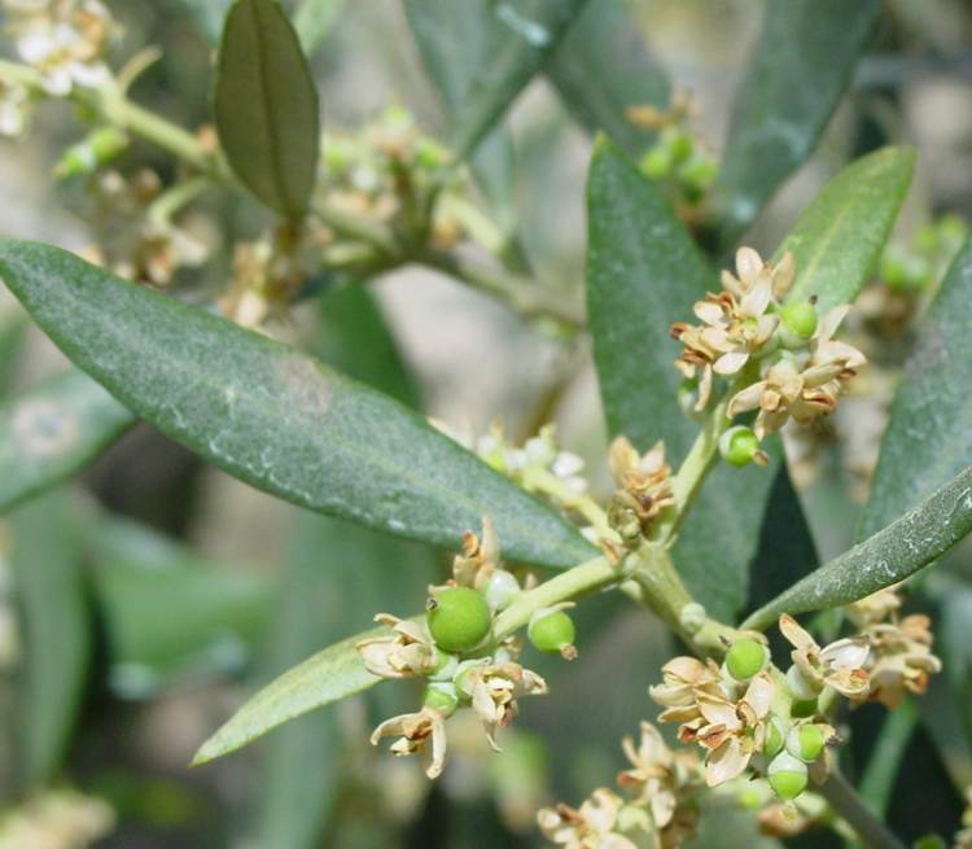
- the green plant stem at (559, 593) range from camera: 6.4 inches
- the olive leaf at (294, 695) range from camera: 6.2 inches
- the cluster of olives at (779, 730) range from camera: 6.2 inches
- the blurred leaf at (646, 371) range from camera: 7.5 inches
- the small unripe olive at (458, 618) range from camera: 6.2 inches
- the flower cluster at (462, 653) range from camera: 6.3 inches
